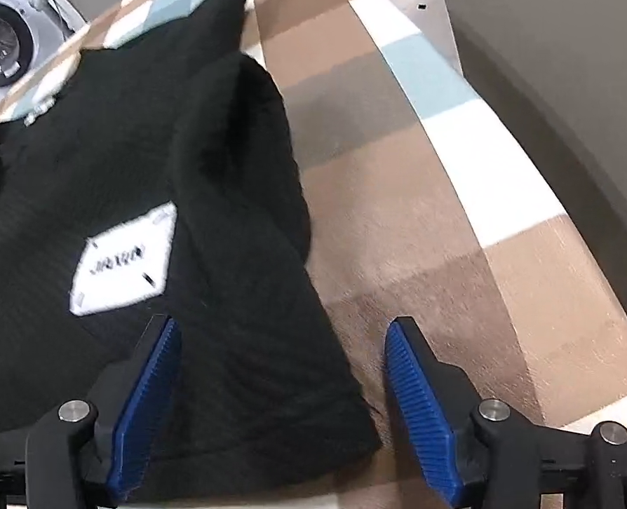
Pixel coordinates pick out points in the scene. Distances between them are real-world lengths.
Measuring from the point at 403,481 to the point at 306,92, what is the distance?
178 millimetres

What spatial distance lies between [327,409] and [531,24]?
24.4cm

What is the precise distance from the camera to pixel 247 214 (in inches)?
5.98

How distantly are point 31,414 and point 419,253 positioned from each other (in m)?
0.183

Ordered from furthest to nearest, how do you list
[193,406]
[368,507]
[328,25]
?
[328,25]
[193,406]
[368,507]

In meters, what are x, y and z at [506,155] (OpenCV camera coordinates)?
(0.070, -0.034, 0.141)

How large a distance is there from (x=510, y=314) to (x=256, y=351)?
0.077 meters

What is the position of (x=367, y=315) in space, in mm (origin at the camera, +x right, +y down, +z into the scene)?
(17, 20, 136)

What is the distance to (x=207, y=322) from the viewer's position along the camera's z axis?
0.465 ft

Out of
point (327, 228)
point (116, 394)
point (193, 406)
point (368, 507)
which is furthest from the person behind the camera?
point (327, 228)

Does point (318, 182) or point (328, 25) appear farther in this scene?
point (328, 25)

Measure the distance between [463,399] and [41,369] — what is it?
18.1 cm

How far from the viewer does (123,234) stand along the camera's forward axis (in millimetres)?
188

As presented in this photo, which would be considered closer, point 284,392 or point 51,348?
point 284,392

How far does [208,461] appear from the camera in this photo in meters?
0.119

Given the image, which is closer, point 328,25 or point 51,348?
point 51,348

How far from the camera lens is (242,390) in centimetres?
12.5

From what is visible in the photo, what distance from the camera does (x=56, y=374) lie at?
16.2cm

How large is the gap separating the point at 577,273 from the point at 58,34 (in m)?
2.191

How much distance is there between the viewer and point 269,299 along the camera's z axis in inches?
5.23

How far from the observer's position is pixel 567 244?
11.7 centimetres

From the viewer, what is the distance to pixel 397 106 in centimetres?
17.4

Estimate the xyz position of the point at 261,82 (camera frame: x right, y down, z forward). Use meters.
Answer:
(-0.023, -0.080, 0.187)
